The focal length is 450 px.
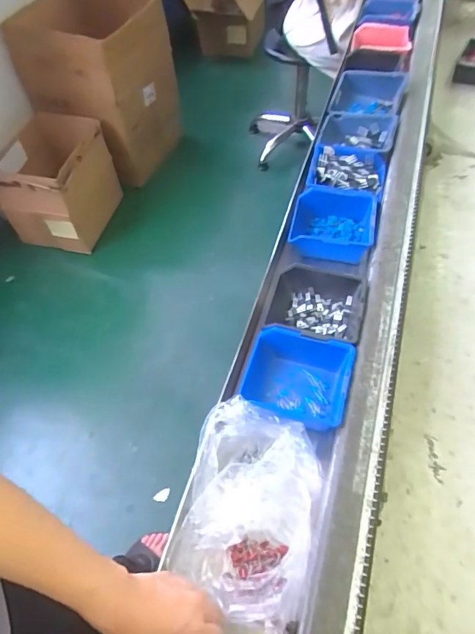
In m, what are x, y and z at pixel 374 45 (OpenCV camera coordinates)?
(0.299, -0.592, 0.985)

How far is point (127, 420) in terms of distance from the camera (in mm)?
1398

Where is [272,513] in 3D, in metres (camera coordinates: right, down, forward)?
(0.041, 0.233, 0.535)

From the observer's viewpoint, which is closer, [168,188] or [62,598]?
[62,598]

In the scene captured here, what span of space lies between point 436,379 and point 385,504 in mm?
207

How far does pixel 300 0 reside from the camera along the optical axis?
1.258 m

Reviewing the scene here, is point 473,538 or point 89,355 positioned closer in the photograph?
point 473,538

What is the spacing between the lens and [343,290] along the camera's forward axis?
2.226 ft

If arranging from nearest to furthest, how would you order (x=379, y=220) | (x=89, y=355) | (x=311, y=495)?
(x=311, y=495) < (x=379, y=220) < (x=89, y=355)

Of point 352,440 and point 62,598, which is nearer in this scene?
point 62,598

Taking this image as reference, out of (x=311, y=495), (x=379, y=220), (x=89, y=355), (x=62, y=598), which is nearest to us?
(x=62, y=598)

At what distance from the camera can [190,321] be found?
1.537m

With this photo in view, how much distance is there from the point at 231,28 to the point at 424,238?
4.750ft

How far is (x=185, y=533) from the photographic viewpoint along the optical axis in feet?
1.564

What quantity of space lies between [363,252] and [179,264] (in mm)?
1049

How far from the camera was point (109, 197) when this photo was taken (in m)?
1.745

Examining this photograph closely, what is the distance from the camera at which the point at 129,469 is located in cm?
129.4

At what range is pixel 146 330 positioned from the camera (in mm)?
1549

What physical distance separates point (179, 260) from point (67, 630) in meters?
1.210

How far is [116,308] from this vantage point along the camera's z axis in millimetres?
1598

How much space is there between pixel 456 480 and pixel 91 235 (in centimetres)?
149.7

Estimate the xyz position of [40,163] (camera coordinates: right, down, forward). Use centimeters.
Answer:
(-74.1, -57.9, 169.7)

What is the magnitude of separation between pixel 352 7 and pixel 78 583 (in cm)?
150.6
